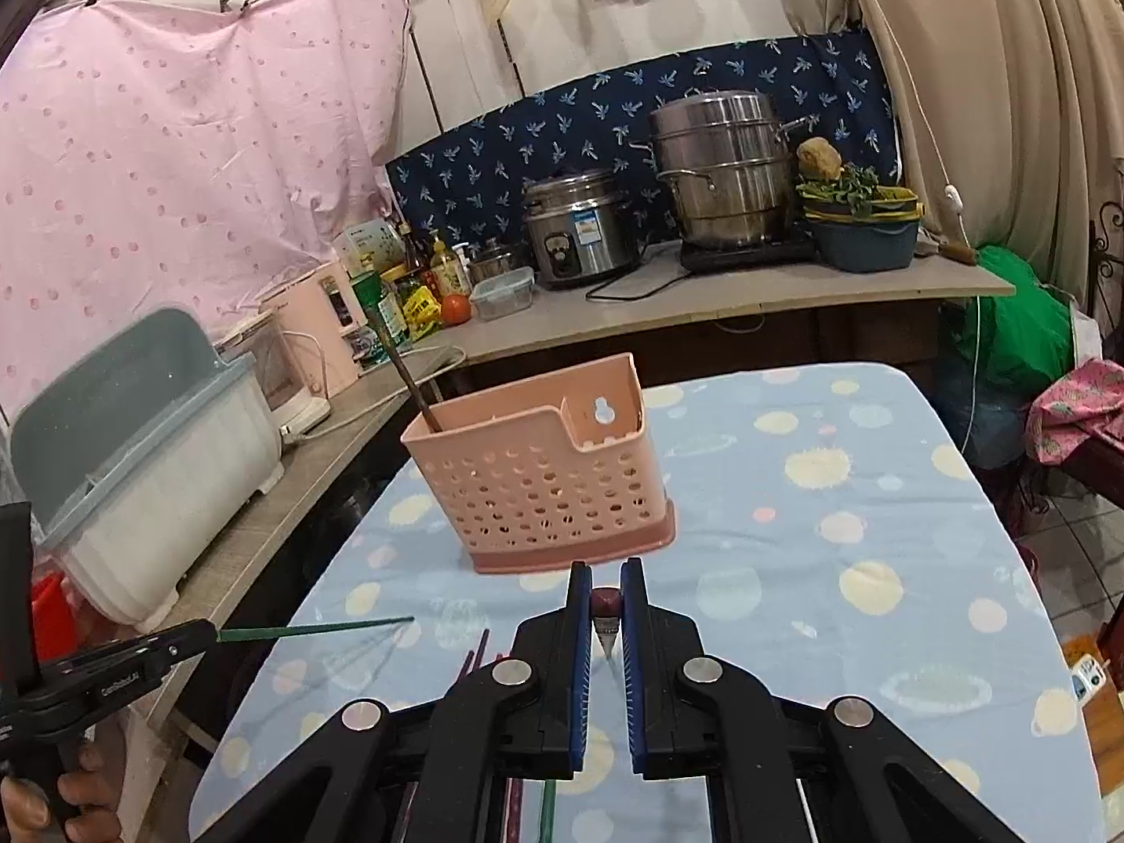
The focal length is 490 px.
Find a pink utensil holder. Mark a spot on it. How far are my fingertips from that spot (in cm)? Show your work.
Where the fingertips would meet: at (611, 591), depth: about 12.9 cm
Pink utensil holder: at (541, 470), depth: about 35.4 cm
Forward = object depth - fingertip depth = 35.4 - 12.9 = 22.5 cm
Right of the fingertips: about -4.9 cm
Down from the fingertips: about -2.7 cm
Total distance = sqrt(forward^2 + right^2 + down^2) = sqrt(22.5^2 + (-4.9)^2 + (-2.7)^2) = 23.2 cm
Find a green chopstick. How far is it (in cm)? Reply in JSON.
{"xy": [340, 625], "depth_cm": 40.2}
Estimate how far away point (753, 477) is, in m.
0.43
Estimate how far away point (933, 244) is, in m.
0.81
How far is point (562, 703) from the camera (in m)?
0.07
